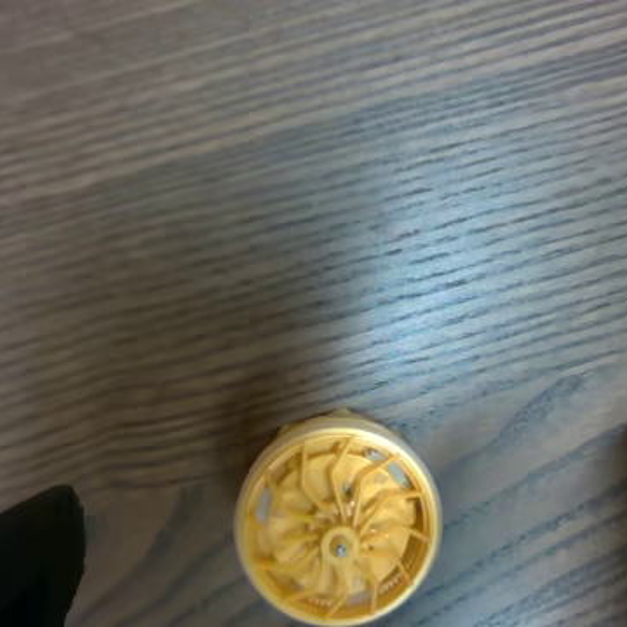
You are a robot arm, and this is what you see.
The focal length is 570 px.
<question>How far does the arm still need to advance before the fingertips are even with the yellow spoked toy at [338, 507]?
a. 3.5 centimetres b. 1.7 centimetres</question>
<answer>a. 3.5 centimetres</answer>
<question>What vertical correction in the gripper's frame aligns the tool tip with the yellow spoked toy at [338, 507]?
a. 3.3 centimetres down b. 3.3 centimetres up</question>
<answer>a. 3.3 centimetres down</answer>
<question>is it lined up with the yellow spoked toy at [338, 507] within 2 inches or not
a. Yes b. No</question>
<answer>a. Yes</answer>
